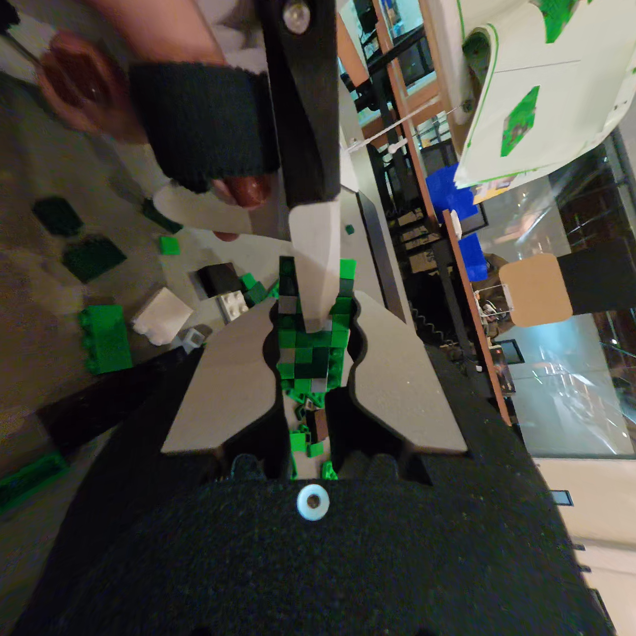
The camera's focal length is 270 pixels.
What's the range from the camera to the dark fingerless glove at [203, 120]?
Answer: 63mm.
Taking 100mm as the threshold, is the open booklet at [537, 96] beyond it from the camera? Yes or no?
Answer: Yes.
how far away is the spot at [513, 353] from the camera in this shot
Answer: 2273mm.
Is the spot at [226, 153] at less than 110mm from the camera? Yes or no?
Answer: Yes.
